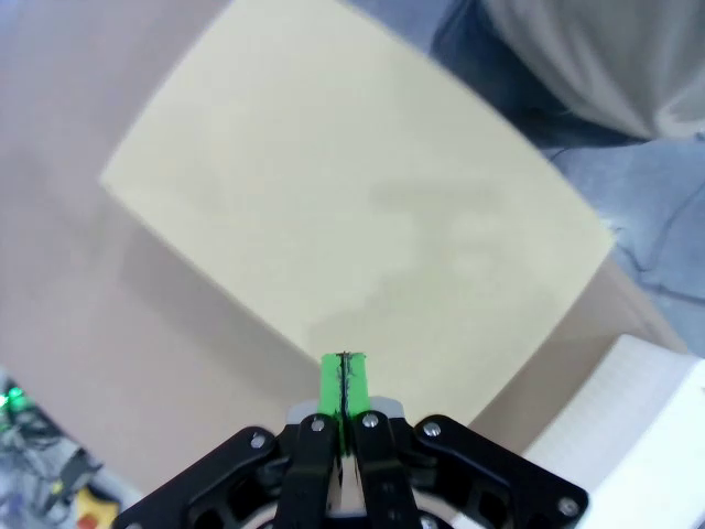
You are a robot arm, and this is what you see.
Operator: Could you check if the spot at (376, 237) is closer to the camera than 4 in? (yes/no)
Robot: no
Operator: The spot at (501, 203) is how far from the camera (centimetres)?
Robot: 25.2 cm
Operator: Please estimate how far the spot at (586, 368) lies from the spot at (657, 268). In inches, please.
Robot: 48.9 in
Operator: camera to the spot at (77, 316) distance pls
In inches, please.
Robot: 15.5 in
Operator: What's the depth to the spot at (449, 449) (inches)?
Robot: 3.7 in
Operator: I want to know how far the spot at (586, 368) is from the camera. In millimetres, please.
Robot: 392 mm
